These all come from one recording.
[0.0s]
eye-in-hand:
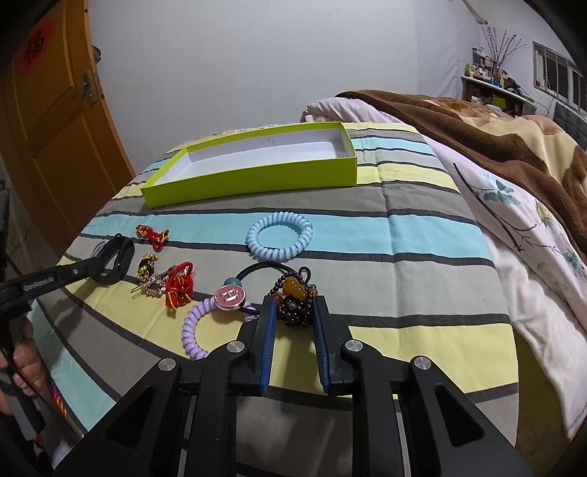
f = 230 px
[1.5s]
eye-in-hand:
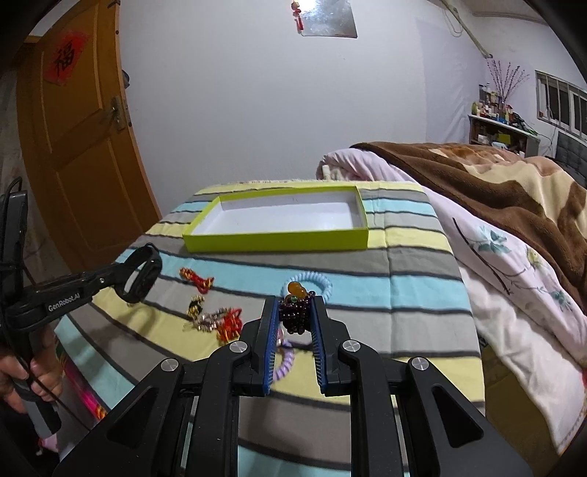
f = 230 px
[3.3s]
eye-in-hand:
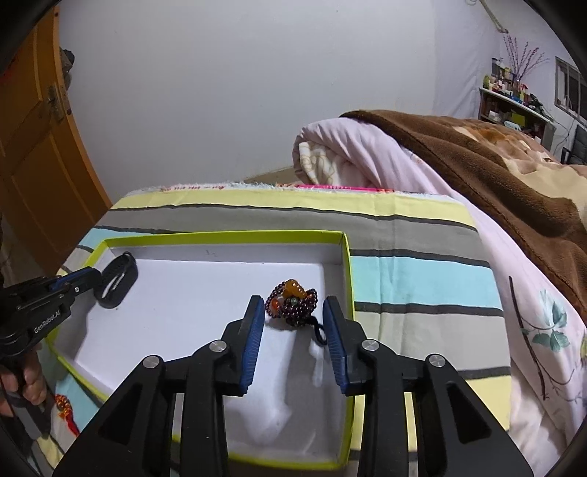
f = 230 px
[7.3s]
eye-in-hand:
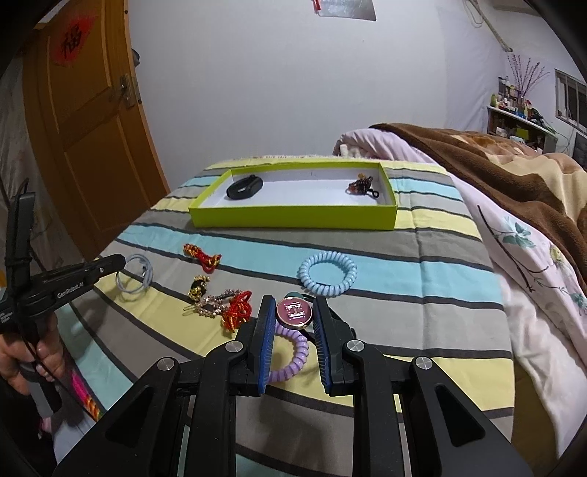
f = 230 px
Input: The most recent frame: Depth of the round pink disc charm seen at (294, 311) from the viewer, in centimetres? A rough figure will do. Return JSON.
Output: {"answer_cm": 12}
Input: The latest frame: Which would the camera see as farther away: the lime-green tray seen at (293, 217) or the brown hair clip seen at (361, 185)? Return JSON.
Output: {"answer": "brown hair clip"}
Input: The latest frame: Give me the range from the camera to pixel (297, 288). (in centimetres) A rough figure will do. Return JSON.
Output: {"answer_cm": 21}
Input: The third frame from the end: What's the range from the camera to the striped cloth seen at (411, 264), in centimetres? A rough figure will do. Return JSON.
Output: {"answer_cm": 25}
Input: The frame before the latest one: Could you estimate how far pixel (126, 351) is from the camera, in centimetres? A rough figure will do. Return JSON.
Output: {"answer_cm": 14}
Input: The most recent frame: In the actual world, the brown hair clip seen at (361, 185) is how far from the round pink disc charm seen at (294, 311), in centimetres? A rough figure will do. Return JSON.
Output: {"answer_cm": 25}
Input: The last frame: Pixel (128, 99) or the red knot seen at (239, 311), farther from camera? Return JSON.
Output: {"answer": "pixel (128, 99)"}
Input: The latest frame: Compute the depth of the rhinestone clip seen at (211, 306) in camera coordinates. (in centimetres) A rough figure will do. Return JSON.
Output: {"answer_cm": 20}
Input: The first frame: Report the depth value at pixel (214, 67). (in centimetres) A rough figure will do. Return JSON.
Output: {"answer_cm": 90}
